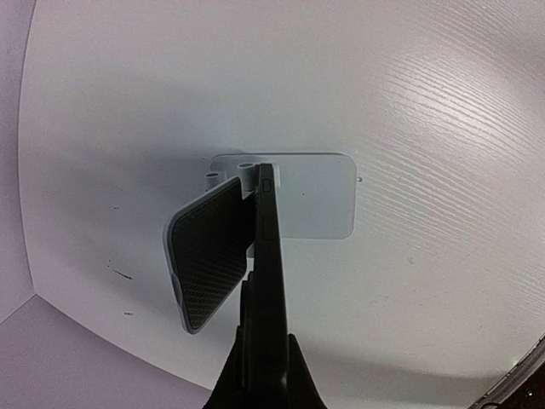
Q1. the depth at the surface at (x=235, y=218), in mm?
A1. approx. 149 millimeters

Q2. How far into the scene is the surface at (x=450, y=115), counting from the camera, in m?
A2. approx. 0.178 meters

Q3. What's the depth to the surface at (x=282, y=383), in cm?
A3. approx. 6.0 centimeters

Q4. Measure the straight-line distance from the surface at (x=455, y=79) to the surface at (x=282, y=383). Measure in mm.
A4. approx. 218 millimeters

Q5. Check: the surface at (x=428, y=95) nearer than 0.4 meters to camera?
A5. yes

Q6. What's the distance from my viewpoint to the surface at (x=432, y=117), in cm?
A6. approx. 18.2 centimeters

